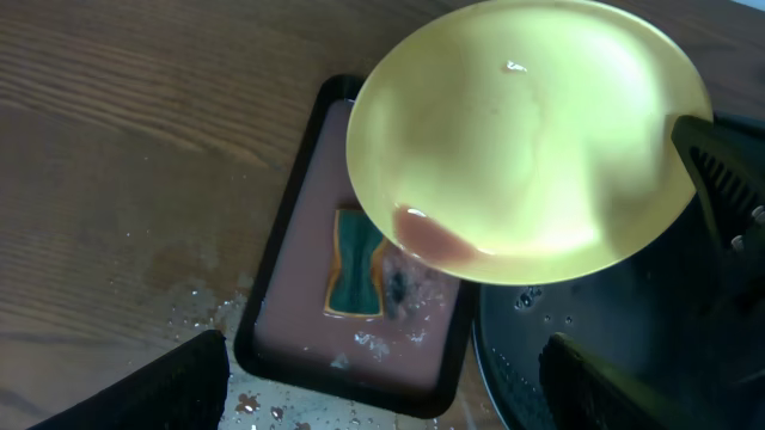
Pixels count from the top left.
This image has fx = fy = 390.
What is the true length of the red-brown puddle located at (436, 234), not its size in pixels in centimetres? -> 5.1 cm
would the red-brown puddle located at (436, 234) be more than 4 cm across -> nope
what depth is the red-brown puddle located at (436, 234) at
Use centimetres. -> 23.7 cm
